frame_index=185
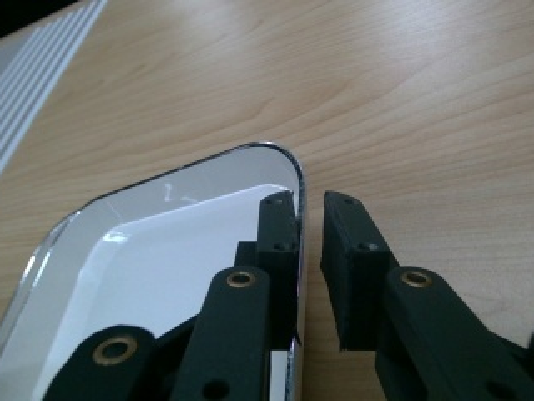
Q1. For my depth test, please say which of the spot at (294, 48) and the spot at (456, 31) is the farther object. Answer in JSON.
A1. {"value": "spot at (294, 48)"}

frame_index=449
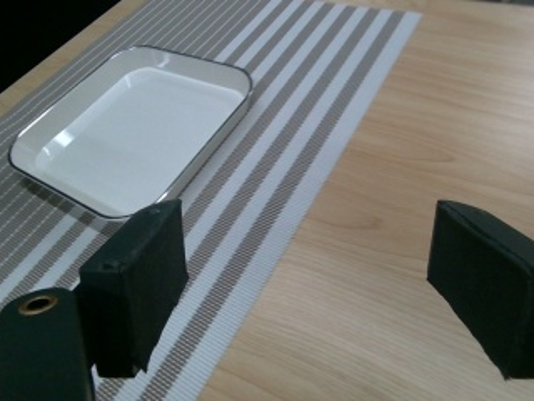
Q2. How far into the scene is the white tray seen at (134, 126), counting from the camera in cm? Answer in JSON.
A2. {"value_cm": 29.2}

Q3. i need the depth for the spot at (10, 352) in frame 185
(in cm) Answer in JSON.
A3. {"value_cm": 17.3}

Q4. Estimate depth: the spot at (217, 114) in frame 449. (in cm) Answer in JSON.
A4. {"value_cm": 28.2}

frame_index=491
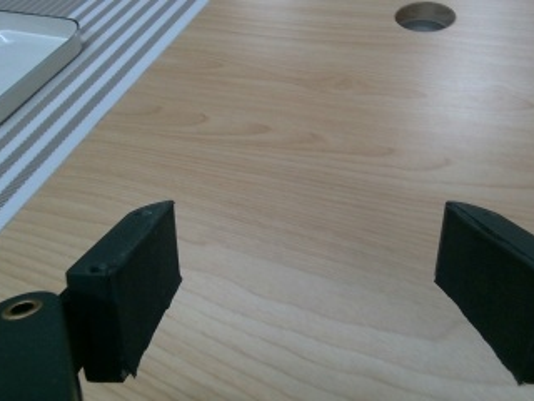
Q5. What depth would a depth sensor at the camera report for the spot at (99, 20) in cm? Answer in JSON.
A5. {"value_cm": 38.3}

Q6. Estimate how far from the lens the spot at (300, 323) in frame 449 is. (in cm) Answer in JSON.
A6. {"value_cm": 18.2}

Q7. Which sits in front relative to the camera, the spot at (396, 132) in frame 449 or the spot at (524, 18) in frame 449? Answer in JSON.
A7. {"value": "spot at (396, 132) in frame 449"}

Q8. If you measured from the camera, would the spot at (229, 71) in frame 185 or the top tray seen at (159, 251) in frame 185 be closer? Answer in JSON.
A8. {"value": "top tray seen at (159, 251) in frame 185"}

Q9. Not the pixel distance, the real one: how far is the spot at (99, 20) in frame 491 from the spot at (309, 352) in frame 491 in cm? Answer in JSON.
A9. {"value_cm": 39.1}

